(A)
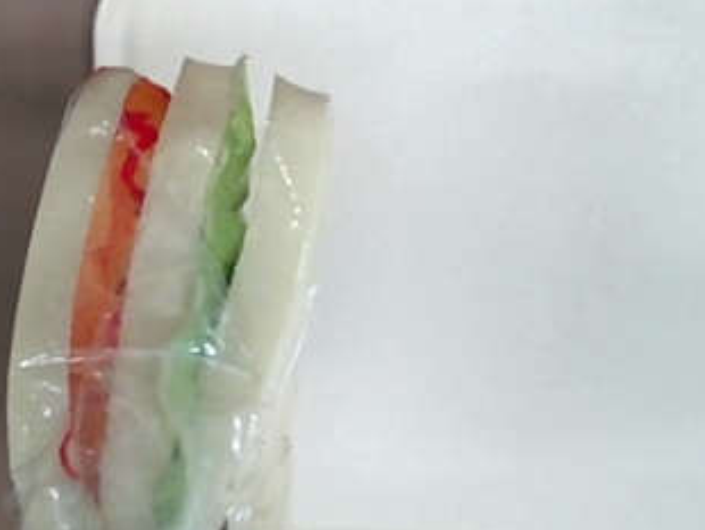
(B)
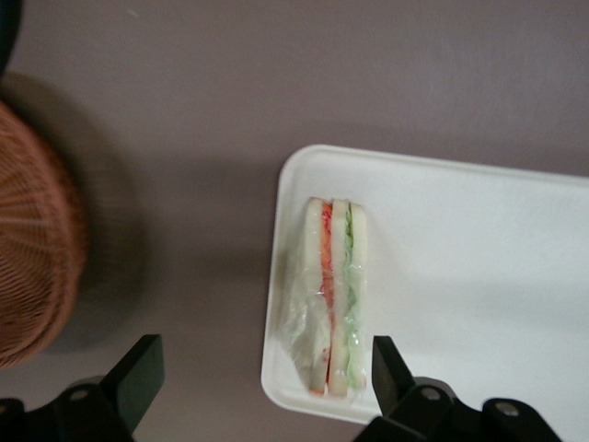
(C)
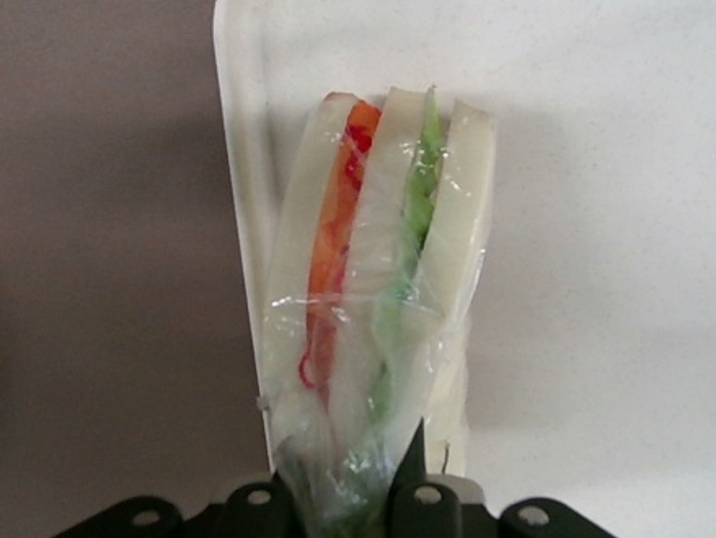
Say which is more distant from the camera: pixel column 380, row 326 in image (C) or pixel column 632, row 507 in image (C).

pixel column 632, row 507 in image (C)

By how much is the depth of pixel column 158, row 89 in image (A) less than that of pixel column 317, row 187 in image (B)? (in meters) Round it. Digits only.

0.14

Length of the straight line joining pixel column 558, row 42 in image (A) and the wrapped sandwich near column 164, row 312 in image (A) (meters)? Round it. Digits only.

0.23

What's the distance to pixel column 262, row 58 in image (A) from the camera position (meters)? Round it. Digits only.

0.32

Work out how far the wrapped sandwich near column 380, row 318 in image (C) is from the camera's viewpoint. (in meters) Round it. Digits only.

0.14

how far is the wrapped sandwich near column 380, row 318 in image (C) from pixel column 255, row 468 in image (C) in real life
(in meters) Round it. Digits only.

0.14

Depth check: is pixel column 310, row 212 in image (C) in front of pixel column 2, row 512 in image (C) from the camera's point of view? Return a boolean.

True

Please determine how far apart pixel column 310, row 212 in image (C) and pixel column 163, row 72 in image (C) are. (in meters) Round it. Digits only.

0.09

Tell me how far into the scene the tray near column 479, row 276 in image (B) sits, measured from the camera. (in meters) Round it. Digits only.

0.31

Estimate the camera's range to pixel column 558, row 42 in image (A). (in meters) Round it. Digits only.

0.33

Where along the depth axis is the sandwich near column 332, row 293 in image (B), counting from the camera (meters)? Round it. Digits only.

0.28

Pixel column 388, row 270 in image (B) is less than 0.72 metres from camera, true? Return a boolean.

True

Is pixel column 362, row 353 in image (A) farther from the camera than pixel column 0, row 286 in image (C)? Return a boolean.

True

